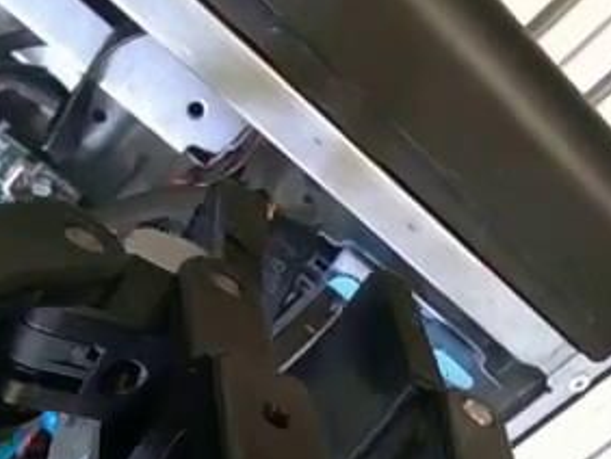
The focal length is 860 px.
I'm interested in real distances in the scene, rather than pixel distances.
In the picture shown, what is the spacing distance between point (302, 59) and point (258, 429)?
0.313 ft

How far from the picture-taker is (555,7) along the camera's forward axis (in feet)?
1.107

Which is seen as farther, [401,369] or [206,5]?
[206,5]

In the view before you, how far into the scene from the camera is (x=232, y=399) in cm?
8.7

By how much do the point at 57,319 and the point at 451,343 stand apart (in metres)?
0.131

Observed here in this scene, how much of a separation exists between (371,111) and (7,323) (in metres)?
0.094

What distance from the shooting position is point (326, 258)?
20.6cm

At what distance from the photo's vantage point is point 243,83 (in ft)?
0.544

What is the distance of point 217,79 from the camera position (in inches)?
6.49

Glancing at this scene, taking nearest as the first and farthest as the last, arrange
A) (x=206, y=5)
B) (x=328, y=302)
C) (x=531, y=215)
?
(x=206, y=5), (x=531, y=215), (x=328, y=302)

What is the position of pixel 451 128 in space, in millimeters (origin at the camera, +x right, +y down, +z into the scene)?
(29, -20, 174)

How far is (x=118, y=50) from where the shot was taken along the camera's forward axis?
0.231 metres

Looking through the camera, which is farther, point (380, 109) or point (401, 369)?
point (380, 109)

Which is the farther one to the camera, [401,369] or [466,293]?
[466,293]

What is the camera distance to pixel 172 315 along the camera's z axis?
0.355ft

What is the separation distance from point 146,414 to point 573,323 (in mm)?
121

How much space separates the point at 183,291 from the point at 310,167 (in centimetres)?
7.1

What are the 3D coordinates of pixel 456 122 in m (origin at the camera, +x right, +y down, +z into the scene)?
(0.030, -0.021, 0.174)

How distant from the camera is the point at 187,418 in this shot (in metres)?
0.090

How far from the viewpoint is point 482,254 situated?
0.189 meters

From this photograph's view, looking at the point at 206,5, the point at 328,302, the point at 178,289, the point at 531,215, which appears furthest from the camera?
the point at 328,302

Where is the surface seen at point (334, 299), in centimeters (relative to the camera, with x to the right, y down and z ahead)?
(0.7, 1.8, 21.1)

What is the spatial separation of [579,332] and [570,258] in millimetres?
21
